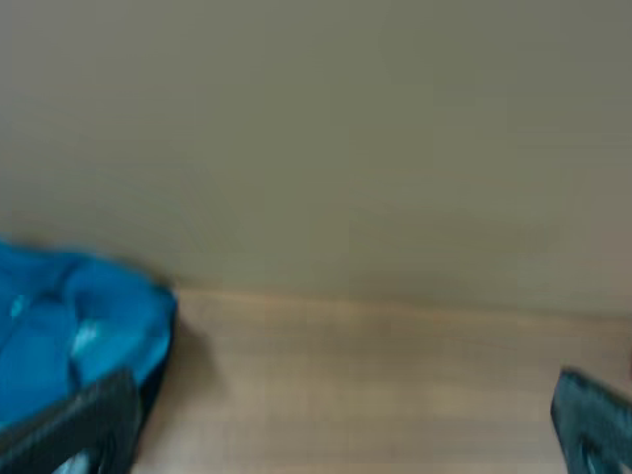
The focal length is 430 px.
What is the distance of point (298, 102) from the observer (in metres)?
0.431

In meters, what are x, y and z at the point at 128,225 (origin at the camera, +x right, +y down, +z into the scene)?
(-0.233, -0.014, 0.554)

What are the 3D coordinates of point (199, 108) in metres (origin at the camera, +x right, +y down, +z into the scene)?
(-0.116, -0.129, 0.439)

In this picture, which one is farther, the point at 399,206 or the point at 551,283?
the point at 551,283

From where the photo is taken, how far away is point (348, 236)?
56.0cm

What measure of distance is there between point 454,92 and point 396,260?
0.249 meters

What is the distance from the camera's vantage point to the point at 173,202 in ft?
1.727

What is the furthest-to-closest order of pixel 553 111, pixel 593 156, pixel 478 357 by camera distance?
pixel 478 357
pixel 593 156
pixel 553 111

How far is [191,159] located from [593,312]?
66.7 cm

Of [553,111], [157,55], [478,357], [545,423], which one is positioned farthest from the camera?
[478,357]

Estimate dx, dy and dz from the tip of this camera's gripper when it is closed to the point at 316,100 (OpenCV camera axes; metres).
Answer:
(-0.005, -0.170, 0.334)

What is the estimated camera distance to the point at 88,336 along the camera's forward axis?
0.428 meters

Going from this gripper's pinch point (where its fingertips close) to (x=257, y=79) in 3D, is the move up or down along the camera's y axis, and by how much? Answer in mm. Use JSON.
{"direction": "up", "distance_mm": 185}

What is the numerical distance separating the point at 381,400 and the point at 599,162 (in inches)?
15.37

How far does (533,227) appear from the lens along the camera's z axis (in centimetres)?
54.5

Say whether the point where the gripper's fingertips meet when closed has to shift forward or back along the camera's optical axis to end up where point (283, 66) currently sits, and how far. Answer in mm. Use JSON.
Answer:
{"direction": "forward", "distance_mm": 311}

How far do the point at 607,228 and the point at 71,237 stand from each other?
0.707m

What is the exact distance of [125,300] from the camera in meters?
0.466

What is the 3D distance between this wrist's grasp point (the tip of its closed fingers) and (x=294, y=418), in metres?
0.448

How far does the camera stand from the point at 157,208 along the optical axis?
1.751 ft

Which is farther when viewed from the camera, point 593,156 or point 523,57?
point 593,156

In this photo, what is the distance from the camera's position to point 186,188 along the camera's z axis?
511 millimetres

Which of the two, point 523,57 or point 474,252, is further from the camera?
point 474,252

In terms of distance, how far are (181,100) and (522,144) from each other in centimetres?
36.5

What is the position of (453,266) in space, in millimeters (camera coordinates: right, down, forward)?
(198, 43, 599)

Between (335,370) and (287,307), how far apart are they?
0.390 ft

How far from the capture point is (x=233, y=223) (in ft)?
1.799
